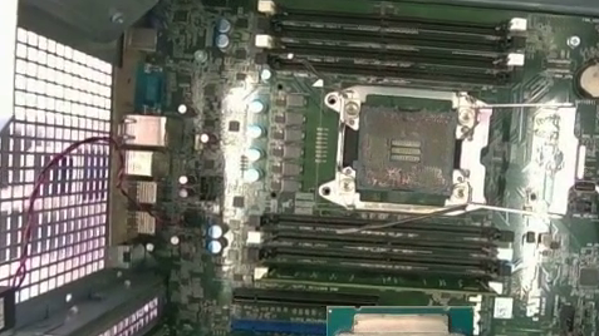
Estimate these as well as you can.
Q: If every pixel's y were replaced by height minus y, which side would the open dark socket land on, right or left?
Options: right | left
A: right
Q: Is the open dark socket closer to the left or right edge of the photo?
Options: left | right
A: right
Q: If this photo were printed as a transparency, would the green motherboard seen at (548, 252) appear on the right or left when viewed face-up?
Options: right | left
A: right
